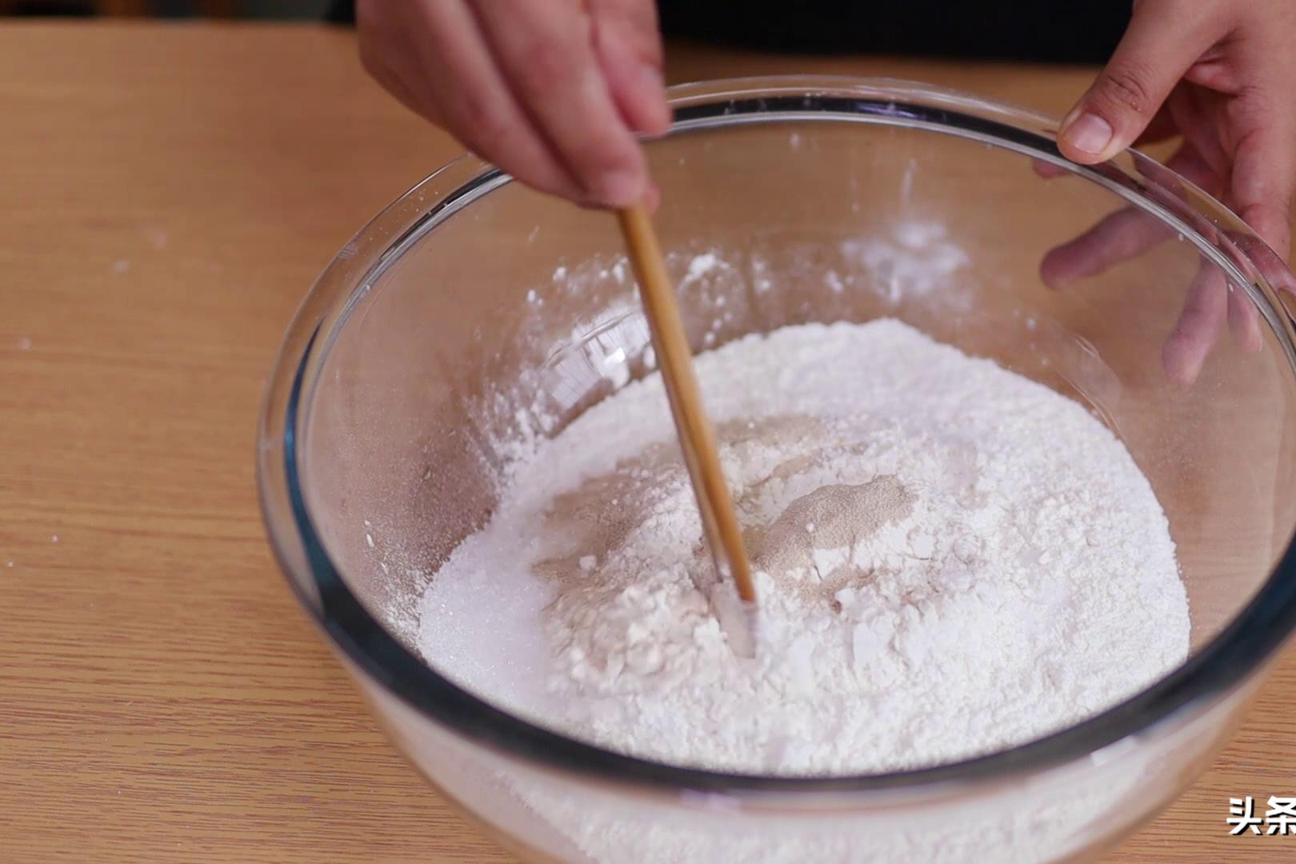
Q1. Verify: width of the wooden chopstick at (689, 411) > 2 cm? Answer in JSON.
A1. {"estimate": false}

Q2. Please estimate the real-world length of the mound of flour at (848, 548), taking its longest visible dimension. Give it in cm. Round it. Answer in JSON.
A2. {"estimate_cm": 20}

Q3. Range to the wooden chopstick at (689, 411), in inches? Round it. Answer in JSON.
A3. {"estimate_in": 17}

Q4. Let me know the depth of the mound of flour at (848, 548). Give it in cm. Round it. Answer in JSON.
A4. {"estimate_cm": 48}

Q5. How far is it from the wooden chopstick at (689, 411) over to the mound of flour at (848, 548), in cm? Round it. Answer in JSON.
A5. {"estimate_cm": 7}

